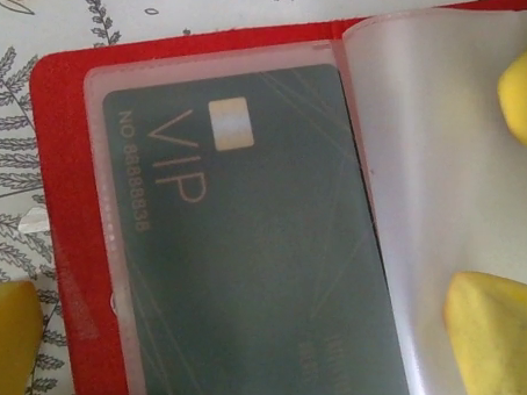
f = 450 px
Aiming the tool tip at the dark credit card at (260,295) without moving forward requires 0.4 centimeters to the right and 0.0 centimeters up.
